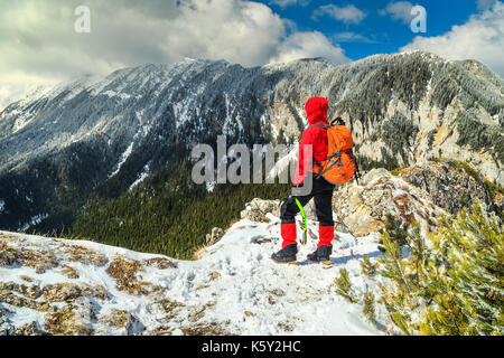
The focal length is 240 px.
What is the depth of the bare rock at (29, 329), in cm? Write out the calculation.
Edge pixels: (14, 333), (44, 333)
True size ~ 39.1 cm
Size in the image = 44 - 14 = 30 px
Distance = focal length * true size / size in the image = 240 * 39.1 / 30 = 312.8 cm
